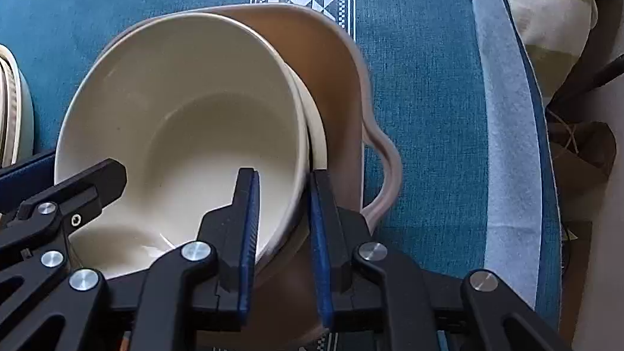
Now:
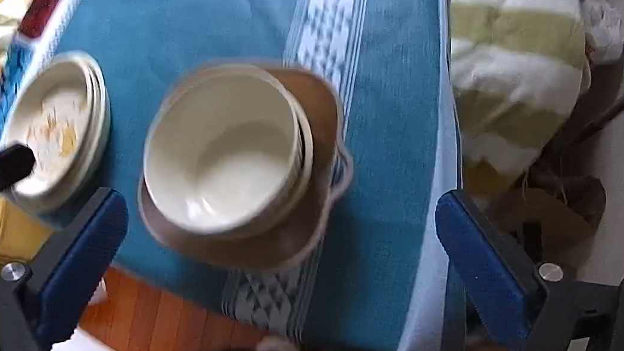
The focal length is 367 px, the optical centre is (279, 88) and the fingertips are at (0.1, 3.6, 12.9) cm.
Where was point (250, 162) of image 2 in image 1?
[222, 165]
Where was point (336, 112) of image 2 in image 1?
[351, 59]
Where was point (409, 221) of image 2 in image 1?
[465, 222]
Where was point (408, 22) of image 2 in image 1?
out of view
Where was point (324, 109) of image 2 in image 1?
[325, 60]
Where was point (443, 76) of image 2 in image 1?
[481, 5]
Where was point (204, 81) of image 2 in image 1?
[133, 37]
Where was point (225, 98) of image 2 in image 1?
[169, 61]
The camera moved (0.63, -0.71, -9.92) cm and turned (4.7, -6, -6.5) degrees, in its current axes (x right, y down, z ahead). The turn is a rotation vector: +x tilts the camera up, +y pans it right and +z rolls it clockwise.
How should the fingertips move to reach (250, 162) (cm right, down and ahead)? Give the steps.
Match in image 1: (222, 165)
Lens distortion: small
Without the rotation = (222, 165) rotated by (-4.7, 6, 6.5) degrees = (250, 191)
Disparity in y = 191 − 162 = 29 px
Pixels from centre = 191 − 88 = 103 px
Depth = (focal length × move down − pixels from centre × move ahead) / disparity = (367 × (-0.71) − 103 × (-9.92)) / 29 = (-260.57 − (-1021.76)) / 29 = 761.19 / 29 = 26.2 cm
Right of the camera = (x − centre x) × depth / focal length = (250 − 279) × 26.2 / 367 = -2.1 cm
Down from the camera = (y − centre y) × depth / focal length = (162 − 88) × 26.2 / 367 = 5.3 cm
From the fingertips = (right, down, depth) − fingertips = (-2.1, 5.3, 26.2) − (0.1, 3.6, 12.9) = (-2.2, 1.7, 13.3) cm
If I closed now, would that point be between the fingertips? no
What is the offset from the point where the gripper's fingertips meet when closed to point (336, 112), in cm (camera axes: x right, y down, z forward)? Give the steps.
Match in image 1: (351, 59)
Lens distortion: small
Without the rotation = (351, 59) rotated by (-4.7, 6, 6.5) degrees = (393, 100)
Disparity in x = 393 − 336 = 57 px
Pixels from centre = 393 − 279 = 114 px
Depth = (focal length × move right − pixels from centre × move ahead) / disparity = (367 × 0.63 − 114 × (-9.92)) / 57 = (231.21 − (-1130.88)) / 57 = 1362.09 / 57 = 23.9 cm
Right of the camera = (x − centre x) × depth / focal length = (336 − 279) × 23.9 / 367 = 3.7 cm
Down from the camera = (y − centre y) × depth / focal length = (112 − 88) × 23.9 / 367 = 1.6 cm
From the fingertips = (right, down, depth) − fingertips = (3.7, 1.6, 23.9) − (0.1, 3.6, 12.9) = (3.6, -2.0, 11.0) cm
If I closed now, would that point be between the fingertips? no
